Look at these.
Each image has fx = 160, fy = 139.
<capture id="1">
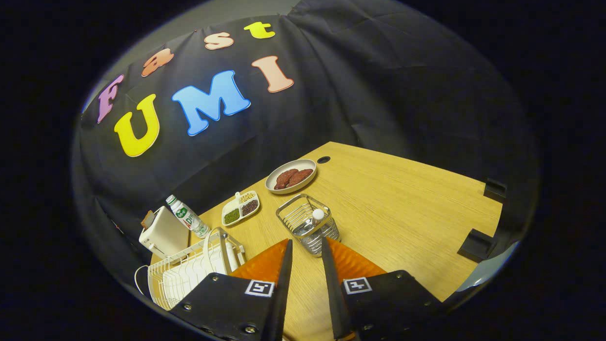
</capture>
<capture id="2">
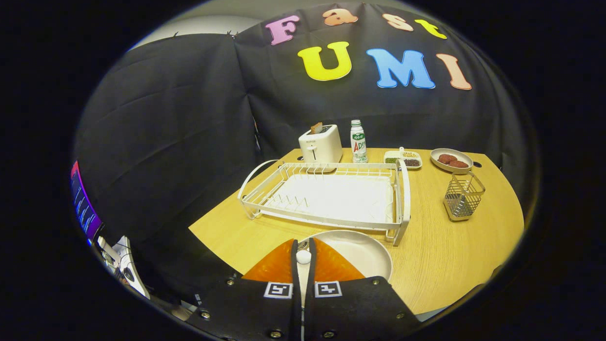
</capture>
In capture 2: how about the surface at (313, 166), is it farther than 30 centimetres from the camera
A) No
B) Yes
B) Yes
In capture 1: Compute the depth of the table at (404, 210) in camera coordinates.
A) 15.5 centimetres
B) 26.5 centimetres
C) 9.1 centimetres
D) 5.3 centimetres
B) 26.5 centimetres
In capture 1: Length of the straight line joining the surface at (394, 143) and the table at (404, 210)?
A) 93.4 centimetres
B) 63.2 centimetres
B) 63.2 centimetres
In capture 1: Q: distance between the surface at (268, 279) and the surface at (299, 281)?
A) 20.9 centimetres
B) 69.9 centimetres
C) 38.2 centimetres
A) 20.9 centimetres
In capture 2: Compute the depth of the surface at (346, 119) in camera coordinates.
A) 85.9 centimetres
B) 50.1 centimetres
A) 85.9 centimetres
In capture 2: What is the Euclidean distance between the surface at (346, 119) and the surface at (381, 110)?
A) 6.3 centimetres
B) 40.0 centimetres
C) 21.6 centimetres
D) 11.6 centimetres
C) 21.6 centimetres
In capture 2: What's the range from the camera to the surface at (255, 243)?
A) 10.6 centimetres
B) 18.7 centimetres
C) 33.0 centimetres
C) 33.0 centimetres
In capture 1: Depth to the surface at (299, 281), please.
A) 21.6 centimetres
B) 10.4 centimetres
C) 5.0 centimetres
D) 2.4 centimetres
A) 21.6 centimetres
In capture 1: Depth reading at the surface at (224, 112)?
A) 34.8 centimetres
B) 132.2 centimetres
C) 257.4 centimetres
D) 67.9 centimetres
D) 67.9 centimetres
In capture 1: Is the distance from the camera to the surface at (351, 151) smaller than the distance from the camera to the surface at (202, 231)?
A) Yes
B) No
B) No
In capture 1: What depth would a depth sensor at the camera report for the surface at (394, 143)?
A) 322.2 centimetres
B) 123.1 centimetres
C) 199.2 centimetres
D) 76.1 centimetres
D) 76.1 centimetres
